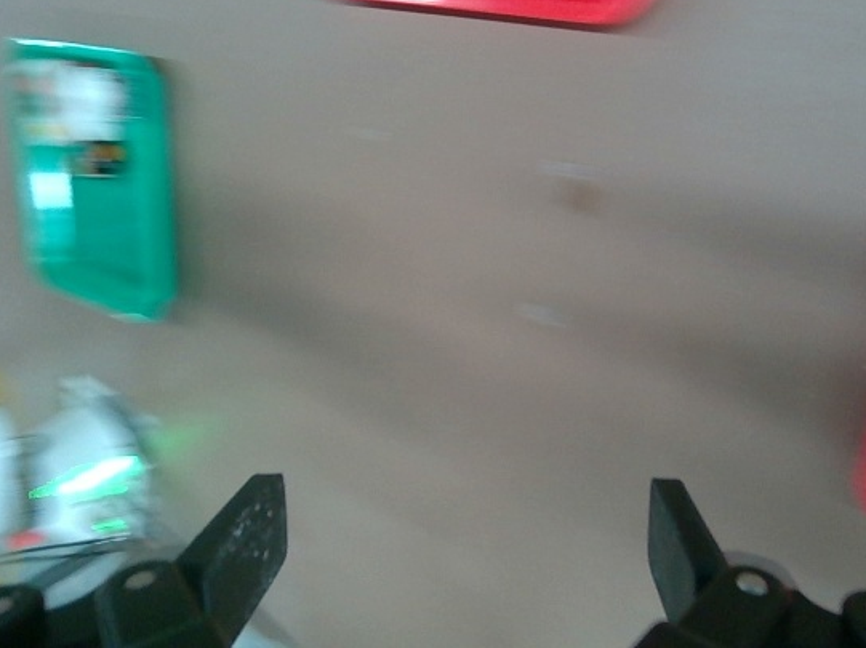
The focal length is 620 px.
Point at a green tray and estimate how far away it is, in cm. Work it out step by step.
Location: (88, 132)
Edges: (81, 45), (102, 308)
Apparent size = sqrt((102 - 81)^2 + (308 - 45)^2) = 264 px
Actual size ≈ 34.0 cm
Depth = focal length * actual size / apparent size = 620 * 34.0 / 264 = 79.8 cm
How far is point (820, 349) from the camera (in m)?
0.460
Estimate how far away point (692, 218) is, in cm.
48.5
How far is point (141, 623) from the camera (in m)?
0.095
